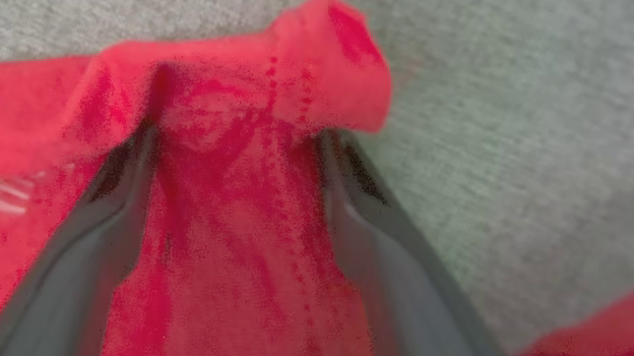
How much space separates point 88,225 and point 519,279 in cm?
8.6

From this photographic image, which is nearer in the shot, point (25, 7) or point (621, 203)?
point (25, 7)

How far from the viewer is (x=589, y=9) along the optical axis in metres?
0.096

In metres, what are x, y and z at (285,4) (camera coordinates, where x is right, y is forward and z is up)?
(-0.006, 0.089, 0.033)

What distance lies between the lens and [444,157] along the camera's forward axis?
0.101m

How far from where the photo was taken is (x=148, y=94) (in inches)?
3.46

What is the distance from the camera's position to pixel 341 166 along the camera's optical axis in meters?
0.092

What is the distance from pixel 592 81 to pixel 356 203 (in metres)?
0.053

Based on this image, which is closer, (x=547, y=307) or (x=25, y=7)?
(x=25, y=7)

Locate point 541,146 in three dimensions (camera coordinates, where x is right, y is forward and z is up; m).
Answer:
(0.043, 0.102, 0.007)

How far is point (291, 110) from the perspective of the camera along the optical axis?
0.300ft

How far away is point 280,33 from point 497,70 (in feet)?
0.140

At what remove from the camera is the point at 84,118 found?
0.086 meters

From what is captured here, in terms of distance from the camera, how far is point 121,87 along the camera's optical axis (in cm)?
8.6

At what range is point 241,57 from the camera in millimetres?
87

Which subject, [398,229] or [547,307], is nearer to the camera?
[398,229]

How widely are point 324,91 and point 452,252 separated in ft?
0.143

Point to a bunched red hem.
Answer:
(328, 56)
